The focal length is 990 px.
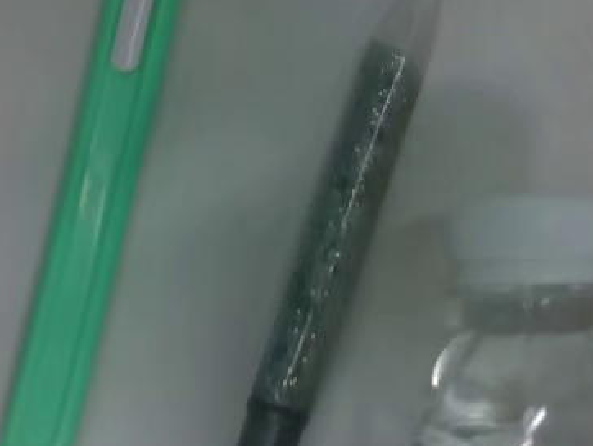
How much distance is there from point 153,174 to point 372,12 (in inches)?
2.46

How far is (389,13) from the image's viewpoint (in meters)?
0.228

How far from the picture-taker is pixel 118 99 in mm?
218

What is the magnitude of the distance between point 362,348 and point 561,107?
0.237 ft

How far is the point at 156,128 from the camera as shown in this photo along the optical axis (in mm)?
224

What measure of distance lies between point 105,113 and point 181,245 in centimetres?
3.3

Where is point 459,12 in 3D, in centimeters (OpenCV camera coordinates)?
(3.8, -4.9, 22.9)

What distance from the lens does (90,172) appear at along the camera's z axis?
217mm

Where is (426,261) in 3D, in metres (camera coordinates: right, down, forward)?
(0.030, 0.009, 0.227)

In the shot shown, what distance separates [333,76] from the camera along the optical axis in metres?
0.227

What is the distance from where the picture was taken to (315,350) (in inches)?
8.52

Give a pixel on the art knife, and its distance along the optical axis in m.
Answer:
(86,222), 0.217 m

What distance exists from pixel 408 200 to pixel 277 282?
0.116 ft

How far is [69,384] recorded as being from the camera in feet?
0.714

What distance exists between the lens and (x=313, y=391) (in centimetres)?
21.8
